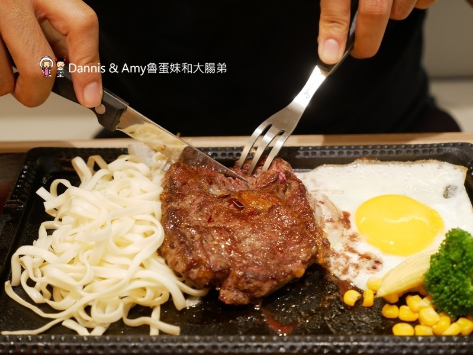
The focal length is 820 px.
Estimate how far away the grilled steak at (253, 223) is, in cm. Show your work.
Opposite edges: (161, 244), (327, 244)
Actual size ≈ 9.7 cm
Apparent size = 327 - 161 = 166 px
Depth = focal length * actual size / apparent size = 820 * 9.7 / 166 = 47.9 cm
